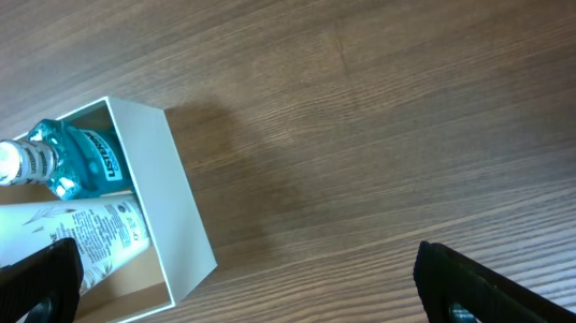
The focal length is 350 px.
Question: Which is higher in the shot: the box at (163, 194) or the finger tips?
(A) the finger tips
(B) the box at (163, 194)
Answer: (B)

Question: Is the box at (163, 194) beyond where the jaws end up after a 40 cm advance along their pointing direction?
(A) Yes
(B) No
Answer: (B)

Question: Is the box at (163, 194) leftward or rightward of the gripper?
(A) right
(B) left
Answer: (B)

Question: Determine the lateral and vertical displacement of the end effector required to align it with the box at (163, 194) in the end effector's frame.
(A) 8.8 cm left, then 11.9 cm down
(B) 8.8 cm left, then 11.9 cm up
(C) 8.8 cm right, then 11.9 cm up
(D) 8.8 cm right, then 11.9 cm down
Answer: (A)

